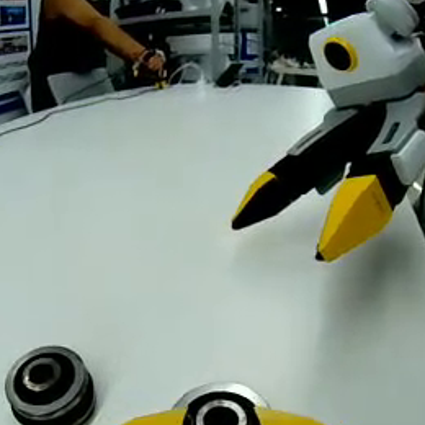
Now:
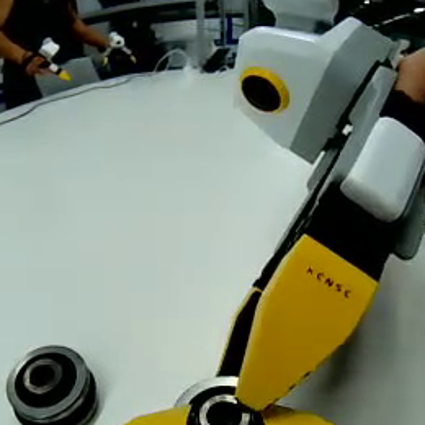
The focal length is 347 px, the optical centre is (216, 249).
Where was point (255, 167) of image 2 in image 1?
hidden
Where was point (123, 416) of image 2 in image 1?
[121, 417]
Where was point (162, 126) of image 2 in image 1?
[174, 138]
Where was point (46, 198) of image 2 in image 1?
[56, 204]
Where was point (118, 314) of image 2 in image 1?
[121, 318]
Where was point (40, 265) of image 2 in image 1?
[47, 268]
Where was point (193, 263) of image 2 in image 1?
[198, 271]
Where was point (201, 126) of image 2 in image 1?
[212, 139]
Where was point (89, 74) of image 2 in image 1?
[103, 85]
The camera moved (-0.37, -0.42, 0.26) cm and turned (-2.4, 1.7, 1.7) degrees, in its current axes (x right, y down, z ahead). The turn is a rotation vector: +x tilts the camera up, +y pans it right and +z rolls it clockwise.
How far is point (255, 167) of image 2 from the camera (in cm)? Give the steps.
In image 1: hidden, so can't triangulate
Depth ≈ 37.7 cm
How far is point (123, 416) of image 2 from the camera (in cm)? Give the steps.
In image 1: (121, 417)
Lens distortion: too large to triangulate
Depth ≈ 14.1 cm
